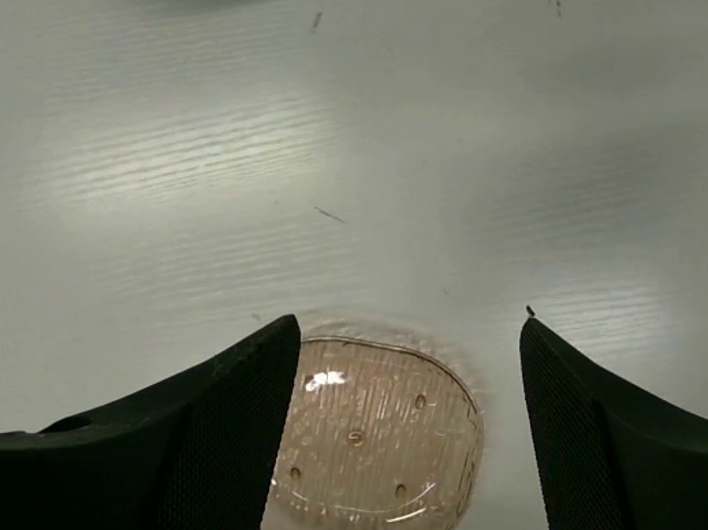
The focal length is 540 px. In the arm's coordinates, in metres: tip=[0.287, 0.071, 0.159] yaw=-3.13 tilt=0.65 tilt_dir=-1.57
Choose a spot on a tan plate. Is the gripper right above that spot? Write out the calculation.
Tan plate: pixel (368, 447)
Where the gripper would land: (420, 235)
Offset right in the picture ≈ -0.032 m
Offset up in the picture ≈ -0.130 m
Picture right, in the arm's axes = (cos(yaw), sin(yaw)) = (cos(-3.13), sin(-3.13)) = (-1.000, -0.012)
Picture up, in the arm's axes = (-sin(yaw), cos(yaw)) = (0.012, -1.000)
Move = offset right · picture right + offset up · picture up = -0.032 · (-1.000, -0.012) + (-0.130) · (0.012, -1.000) = (0.030, 0.130) m
Goal = tip + move = (0.287, 0.071) + (0.030, 0.130) = (0.317, 0.201) m
Length of the move = √(0.030² + 0.130²) = 0.133 m
Lined up (within 0.02 m)? 0.133 ≥ 0.02, so no
